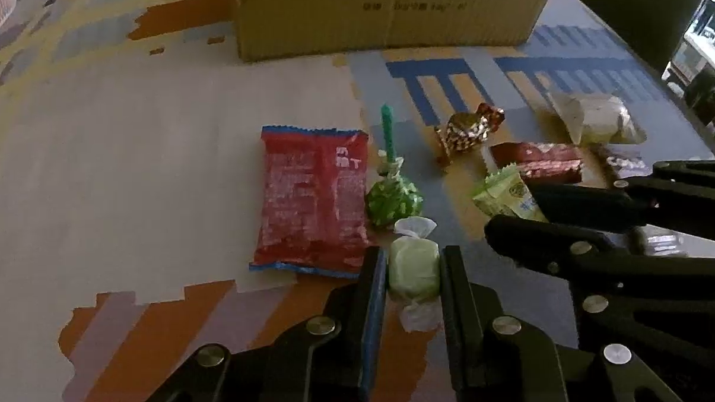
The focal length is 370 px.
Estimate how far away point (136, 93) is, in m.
0.193
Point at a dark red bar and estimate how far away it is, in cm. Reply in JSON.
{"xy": [542, 162], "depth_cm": 18.7}
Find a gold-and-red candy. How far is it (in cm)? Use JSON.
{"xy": [467, 129], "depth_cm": 19.7}
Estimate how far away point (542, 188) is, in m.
0.157
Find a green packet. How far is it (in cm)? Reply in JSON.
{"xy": [506, 189], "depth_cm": 15.9}
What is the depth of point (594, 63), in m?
0.309
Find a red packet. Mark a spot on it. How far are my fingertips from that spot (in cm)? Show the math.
Where the fingertips would meet: at (411, 259), depth ~ 13.1 cm
Red packet: at (313, 203), depth ~ 15.2 cm
Ahead = object depth - fingertip depth = 15.2 - 13.1 = 2.1 cm
Right of the fingertips ~ -4.2 cm
Down from the fingertips ~ -1.8 cm
Straight-line distance = sqrt(ahead**2 + right**2 + down**2) = sqrt(2.1**2 + (-4.2)**2 + (-1.8)**2) = 5.0 cm
